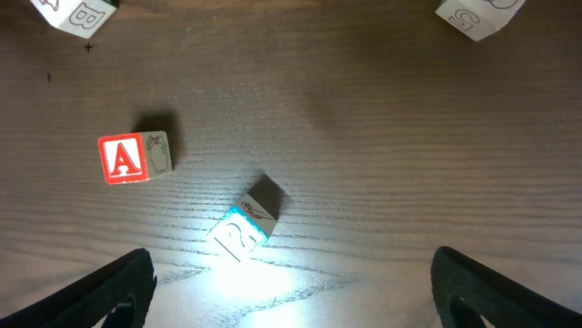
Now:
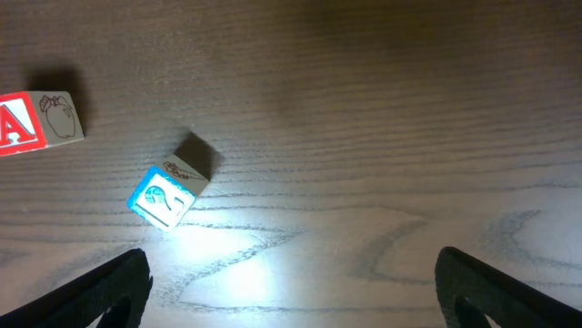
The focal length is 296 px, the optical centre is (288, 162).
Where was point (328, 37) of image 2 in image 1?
[402, 99]
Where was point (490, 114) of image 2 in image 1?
[567, 182]
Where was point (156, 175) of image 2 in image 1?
[236, 214]
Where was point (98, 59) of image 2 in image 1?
[194, 106]
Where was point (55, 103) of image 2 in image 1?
[156, 142]
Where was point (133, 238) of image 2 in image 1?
[200, 265]
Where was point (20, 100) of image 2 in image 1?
[133, 140]
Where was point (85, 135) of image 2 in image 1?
[174, 169]
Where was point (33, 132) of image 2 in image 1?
[139, 167]
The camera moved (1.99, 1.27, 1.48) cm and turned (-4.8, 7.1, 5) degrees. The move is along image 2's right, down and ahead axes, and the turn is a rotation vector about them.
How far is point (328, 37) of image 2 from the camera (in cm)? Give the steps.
Same point in image 1: (402, 99)
Lens distortion: small
Without the rotation = (402, 99) rotated by (4.8, -7.1, -5) degrees = (357, 67)
Shift in y = 67 − 37 = 30 px
Pixels from centre = 67 − 162 = -95 px
Depth = (focal length × move down − pixels from centre × move ahead) / shift = (296 × 1.27 − (-95) × 1.48) / 30 = (375.92 − (-140.6)) / 30 = 516.52 / 30 = 17.2 cm
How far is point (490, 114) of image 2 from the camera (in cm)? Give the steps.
Same point in image 1: (567, 182)
Lens distortion: small
Without the rotation = (567, 182) rotated by (4.8, -7.1, -5) degrees = (505, 136)
Shift in y = 136 − 114 = 22 px
Pixels from centre = 136 − 162 = -26 px
Depth = (focal length × move down − pixels from centre × move ahead) / shift = (296 × 1.27 − (-26) × 1.48) / 22 = (375.92 − (-38.48)) / 22 = 414.4 / 22 = 18.8 cm
